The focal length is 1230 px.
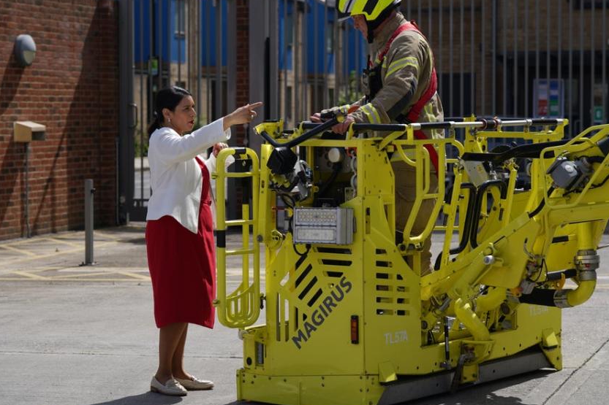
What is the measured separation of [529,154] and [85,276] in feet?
21.7

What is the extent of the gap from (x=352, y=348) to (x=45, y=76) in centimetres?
1024

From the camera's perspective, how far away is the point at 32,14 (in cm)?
1550

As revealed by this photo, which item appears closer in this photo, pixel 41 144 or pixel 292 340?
pixel 292 340

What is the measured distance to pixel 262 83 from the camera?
16.3 metres

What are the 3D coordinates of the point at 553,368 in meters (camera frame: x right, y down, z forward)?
(1.56, 1.04, 7.71)

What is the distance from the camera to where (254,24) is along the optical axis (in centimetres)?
1628

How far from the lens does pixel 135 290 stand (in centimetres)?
1133

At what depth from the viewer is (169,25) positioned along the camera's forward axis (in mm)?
16948

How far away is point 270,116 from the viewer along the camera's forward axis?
16351 millimetres

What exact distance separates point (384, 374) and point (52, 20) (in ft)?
34.8

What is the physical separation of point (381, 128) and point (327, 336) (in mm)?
1157

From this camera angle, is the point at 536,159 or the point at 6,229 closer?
the point at 536,159

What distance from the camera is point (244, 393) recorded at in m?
6.96

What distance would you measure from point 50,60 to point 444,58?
38.3 ft

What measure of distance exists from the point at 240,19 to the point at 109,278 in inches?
214

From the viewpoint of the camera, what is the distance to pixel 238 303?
718 cm

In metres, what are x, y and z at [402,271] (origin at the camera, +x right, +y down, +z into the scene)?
(0.53, 0.37, 6.63)

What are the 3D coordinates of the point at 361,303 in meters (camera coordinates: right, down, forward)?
(0.30, 0.53, 6.42)

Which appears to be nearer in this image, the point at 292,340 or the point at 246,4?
the point at 292,340

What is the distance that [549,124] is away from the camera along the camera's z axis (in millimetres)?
7880
